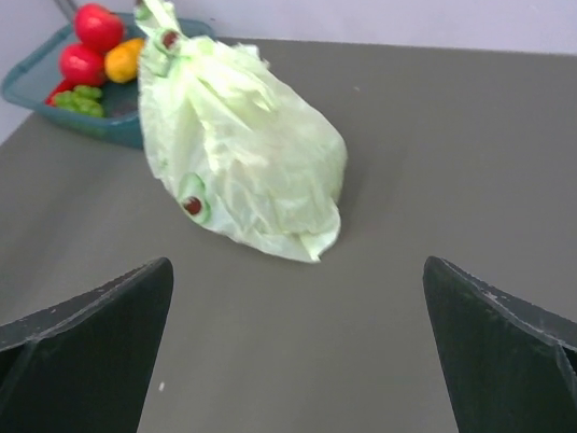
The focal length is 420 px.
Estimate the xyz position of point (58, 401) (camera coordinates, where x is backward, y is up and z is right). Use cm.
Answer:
(-8.3, -3.5, -4.4)

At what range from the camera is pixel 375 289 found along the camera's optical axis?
442 mm

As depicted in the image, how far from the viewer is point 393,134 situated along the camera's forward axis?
1.823ft

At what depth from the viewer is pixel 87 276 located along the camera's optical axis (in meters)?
0.550

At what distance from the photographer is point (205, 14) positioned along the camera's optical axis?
77.9 centimetres

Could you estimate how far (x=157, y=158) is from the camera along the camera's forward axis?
1.600 feet

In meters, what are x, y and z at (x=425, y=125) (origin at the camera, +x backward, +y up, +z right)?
(-0.550, 0.121, 0.183)

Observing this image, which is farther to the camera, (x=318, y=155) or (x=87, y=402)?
(x=318, y=155)

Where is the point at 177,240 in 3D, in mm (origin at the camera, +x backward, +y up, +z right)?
(-546, -31, -142)

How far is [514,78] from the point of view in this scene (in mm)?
558

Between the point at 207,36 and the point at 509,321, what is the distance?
67.0cm

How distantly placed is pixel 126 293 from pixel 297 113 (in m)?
0.334

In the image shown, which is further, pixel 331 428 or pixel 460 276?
pixel 331 428

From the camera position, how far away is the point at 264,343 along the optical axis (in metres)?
0.440

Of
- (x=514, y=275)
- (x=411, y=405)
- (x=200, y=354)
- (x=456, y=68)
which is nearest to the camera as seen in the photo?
(x=411, y=405)

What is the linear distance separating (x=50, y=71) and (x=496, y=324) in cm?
89.5

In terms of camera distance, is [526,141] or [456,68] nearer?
[526,141]

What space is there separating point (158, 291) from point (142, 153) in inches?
22.52

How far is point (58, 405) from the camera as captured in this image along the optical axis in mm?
83

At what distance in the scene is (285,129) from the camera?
40.8 centimetres

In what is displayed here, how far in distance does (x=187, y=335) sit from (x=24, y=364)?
41.3 centimetres

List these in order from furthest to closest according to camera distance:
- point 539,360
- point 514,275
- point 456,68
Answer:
point 456,68, point 514,275, point 539,360

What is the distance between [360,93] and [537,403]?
0.587 m
